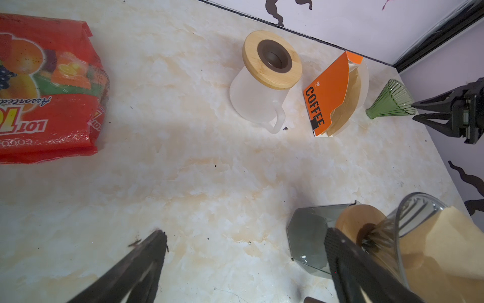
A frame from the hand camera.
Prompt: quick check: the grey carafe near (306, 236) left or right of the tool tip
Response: Right.

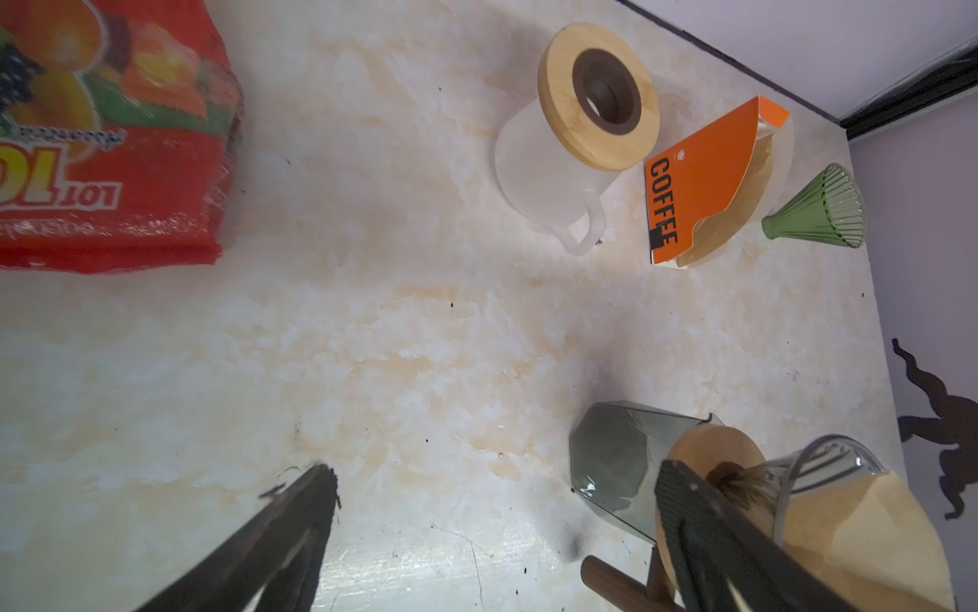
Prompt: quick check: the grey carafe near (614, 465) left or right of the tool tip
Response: Right.

